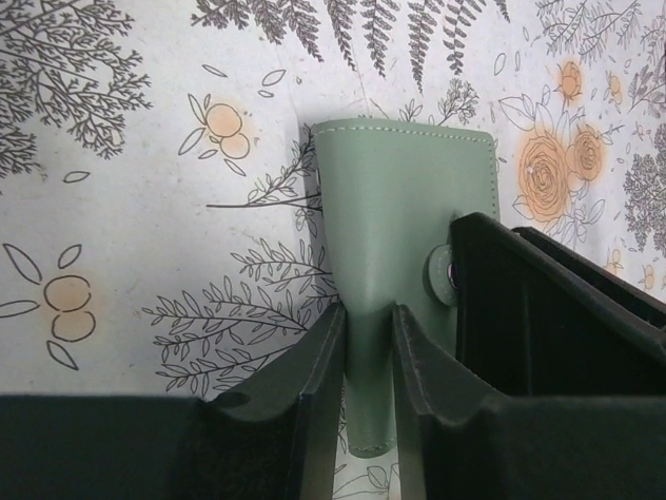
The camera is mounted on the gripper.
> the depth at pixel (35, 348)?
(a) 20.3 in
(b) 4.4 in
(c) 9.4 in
b
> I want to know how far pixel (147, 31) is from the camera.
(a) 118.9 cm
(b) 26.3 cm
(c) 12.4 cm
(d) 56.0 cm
c
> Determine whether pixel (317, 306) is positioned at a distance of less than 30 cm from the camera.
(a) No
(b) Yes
b
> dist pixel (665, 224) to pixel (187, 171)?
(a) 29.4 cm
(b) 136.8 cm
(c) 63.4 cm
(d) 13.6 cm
a
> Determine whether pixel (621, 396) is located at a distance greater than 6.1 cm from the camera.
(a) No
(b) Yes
b
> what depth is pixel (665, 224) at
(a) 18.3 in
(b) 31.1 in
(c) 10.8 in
c
